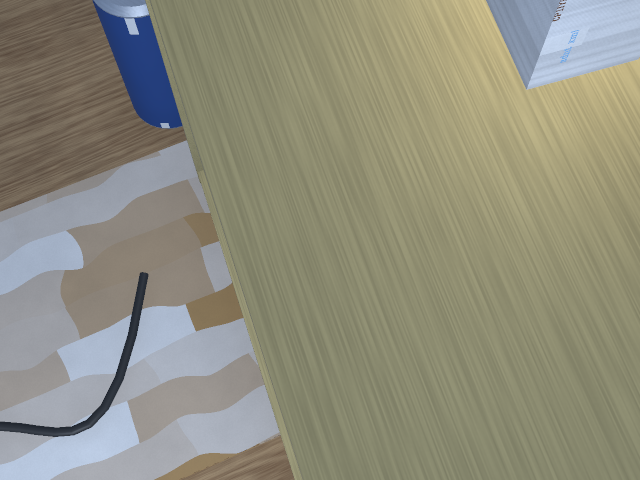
From this vantage point, how far off is the surface at 150,382?
=> ~56 cm
Based on this photo, what's the distance between the surface at 625,122 and the surface at 143,90?
=> ~36 cm
Is the surface at 530,394 in front of the surface at 143,90, as seen from the camera?
=> yes
Checking: how far is the surface at 530,394 from the surface at 106,71?
=> ~47 cm
